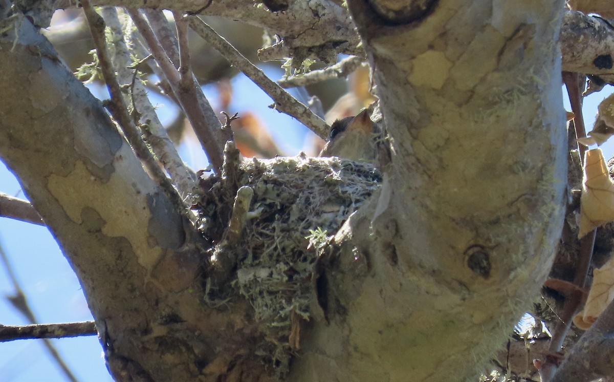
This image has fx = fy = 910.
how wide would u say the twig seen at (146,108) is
0.008 m.
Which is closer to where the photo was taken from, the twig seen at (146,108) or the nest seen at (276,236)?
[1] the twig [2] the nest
[2] the nest
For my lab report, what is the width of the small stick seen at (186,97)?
0.008 m.
